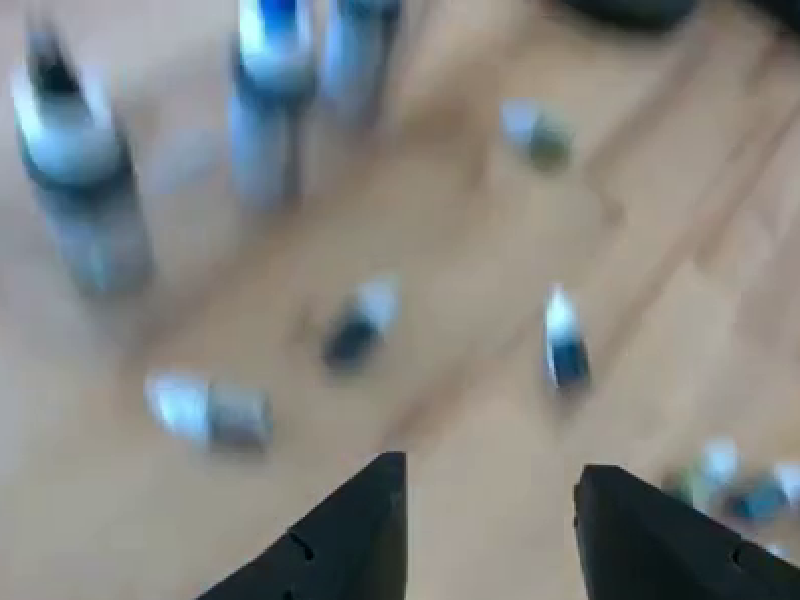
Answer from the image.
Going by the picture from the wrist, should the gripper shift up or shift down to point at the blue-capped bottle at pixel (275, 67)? Up
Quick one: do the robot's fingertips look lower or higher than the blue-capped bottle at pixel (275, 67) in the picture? Lower
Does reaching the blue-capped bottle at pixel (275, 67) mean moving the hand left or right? Left
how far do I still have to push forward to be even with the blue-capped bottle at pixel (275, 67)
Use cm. 17.6 centimeters
